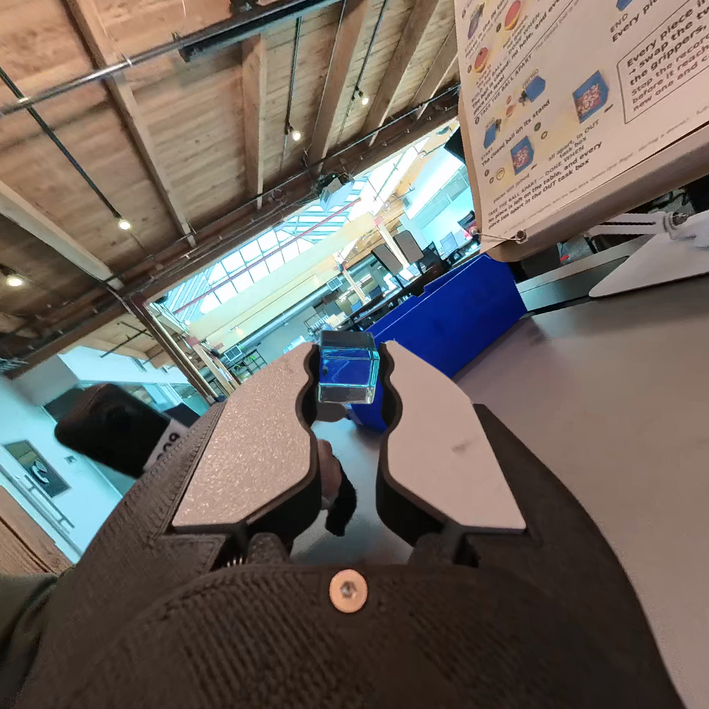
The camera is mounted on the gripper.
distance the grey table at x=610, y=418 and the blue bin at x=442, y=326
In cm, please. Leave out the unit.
23
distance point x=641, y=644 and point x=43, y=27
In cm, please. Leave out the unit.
354
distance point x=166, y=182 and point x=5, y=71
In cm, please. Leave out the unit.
139
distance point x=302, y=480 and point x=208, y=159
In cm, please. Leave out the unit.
498
